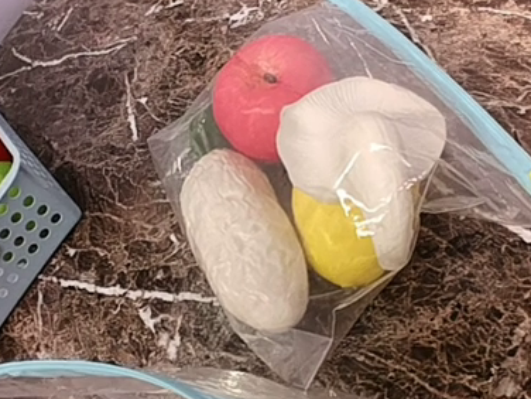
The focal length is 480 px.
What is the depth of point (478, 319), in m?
0.239
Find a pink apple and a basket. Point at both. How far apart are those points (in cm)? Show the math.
Pink apple: pixel (276, 68), depth ~ 26.1 cm
Basket: pixel (28, 215), depth ~ 30.4 cm
Offset across the image ~ 19.3 cm
Depth offset = 30.4 - 26.1 = 4.3 cm
Straight-line distance = sqrt(offset across the image**2 + depth offset**2) = sqrt(19.3**2 + 4.3**2) = 19.8 cm
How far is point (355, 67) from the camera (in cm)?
25.7
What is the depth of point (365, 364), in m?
0.248
